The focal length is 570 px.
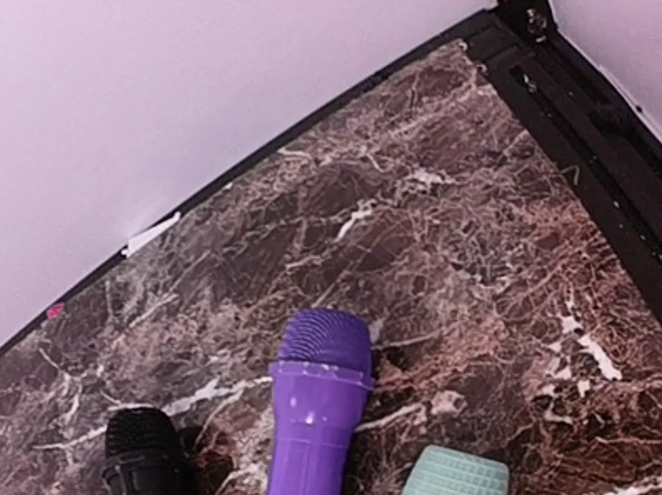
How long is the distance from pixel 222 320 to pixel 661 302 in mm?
249

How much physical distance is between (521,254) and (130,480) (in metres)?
0.233

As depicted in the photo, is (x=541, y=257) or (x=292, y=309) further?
(x=292, y=309)

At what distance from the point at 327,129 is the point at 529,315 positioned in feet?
0.637

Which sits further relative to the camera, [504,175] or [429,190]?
[429,190]

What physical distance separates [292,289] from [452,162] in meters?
0.118

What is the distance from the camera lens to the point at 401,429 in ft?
0.856

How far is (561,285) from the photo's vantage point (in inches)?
9.95

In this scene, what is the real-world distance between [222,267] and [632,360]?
25.4cm

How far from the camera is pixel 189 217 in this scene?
41.4 centimetres

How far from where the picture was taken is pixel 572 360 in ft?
0.768

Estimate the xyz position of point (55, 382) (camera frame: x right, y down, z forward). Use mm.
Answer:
(-221, 105, 413)

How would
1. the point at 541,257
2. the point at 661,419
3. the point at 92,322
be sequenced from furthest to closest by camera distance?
the point at 92,322 → the point at 541,257 → the point at 661,419

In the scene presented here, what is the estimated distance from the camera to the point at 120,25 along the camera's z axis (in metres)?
0.330

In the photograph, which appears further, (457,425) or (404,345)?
(404,345)

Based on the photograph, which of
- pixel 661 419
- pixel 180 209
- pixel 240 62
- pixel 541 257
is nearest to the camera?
pixel 661 419

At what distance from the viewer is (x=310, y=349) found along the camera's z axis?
0.251m

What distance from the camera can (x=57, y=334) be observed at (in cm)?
44.2

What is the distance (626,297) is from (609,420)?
0.186ft

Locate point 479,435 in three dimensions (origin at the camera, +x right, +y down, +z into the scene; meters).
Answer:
(0.067, 0.084, 0.240)

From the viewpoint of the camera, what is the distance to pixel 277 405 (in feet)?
0.826

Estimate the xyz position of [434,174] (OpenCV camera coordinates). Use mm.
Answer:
(59, -42, 320)

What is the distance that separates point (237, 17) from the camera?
35.2 cm
